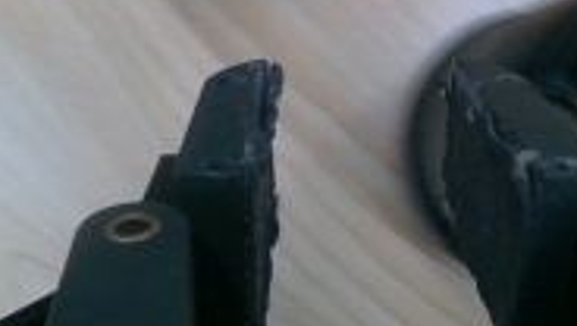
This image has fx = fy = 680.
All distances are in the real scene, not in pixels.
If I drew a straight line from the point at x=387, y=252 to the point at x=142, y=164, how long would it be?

Approximately 0.086 m

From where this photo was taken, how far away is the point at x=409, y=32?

Approximately 0.218 m

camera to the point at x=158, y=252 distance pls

Approximately 0.070 m

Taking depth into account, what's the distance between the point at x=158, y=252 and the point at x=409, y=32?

Approximately 0.165 m

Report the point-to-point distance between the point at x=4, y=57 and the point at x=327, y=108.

Approximately 0.116 m

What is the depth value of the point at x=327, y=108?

Approximately 0.222 m

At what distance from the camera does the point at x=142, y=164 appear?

Approximately 0.232 m

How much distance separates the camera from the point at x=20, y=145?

Approximately 0.240 m

